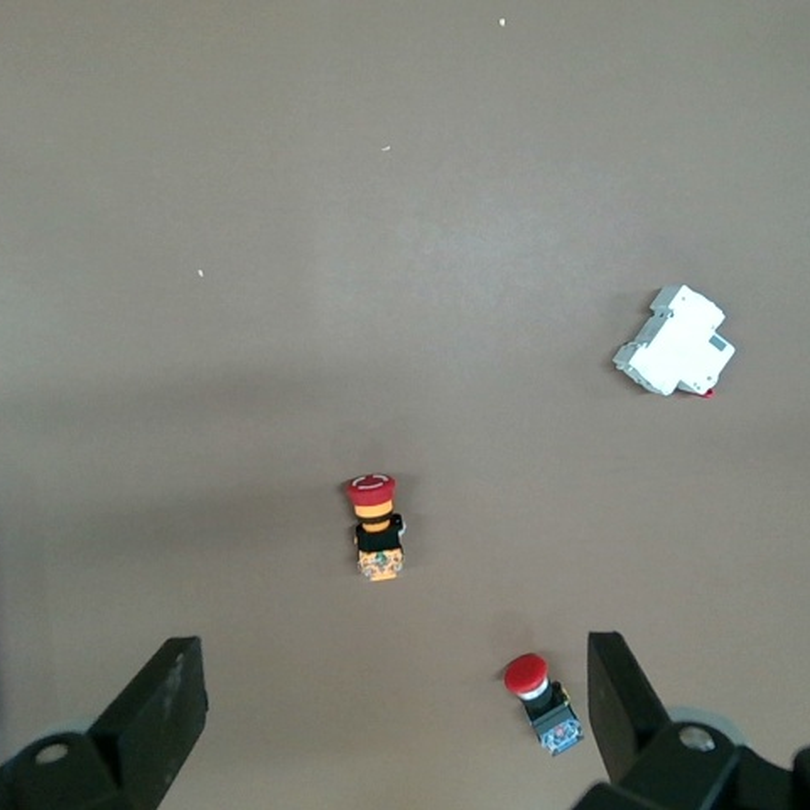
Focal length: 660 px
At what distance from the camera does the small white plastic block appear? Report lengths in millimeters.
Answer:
Relative to the camera, the small white plastic block sits at a depth of 500 mm.
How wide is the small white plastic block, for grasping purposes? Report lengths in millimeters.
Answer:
In reality, the small white plastic block is 69 mm wide.
